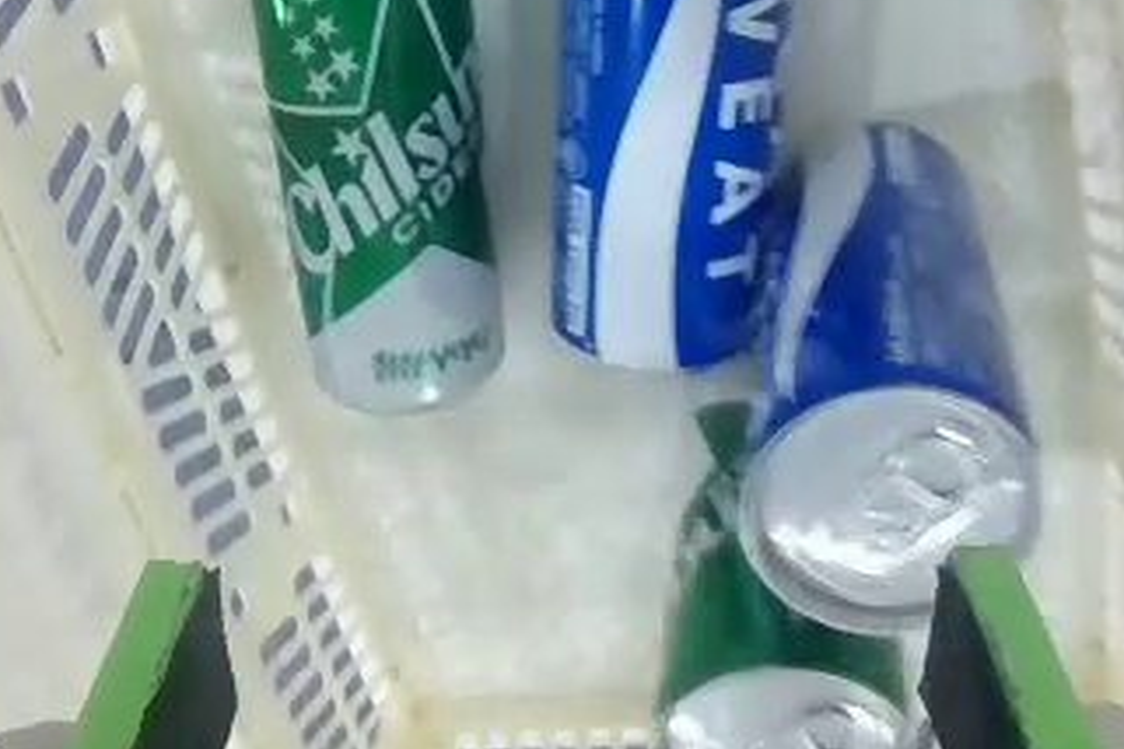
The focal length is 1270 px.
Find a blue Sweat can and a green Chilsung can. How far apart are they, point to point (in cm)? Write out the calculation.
Blue Sweat can: at (677, 68), depth: about 25.9 cm
Green Chilsung can: at (365, 176), depth: about 28.8 cm
Gap in the image plane: about 7.0 cm
Depth gap = 28.8 - 25.9 = 2.9 cm
Total distance = sqrt(gap in the image plane^2 + depth gap^2) = sqrt(7.0^2 + 2.9^2) = 7.6 cm
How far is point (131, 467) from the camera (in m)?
0.29
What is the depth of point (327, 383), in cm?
31.5
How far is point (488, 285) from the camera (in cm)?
30.9
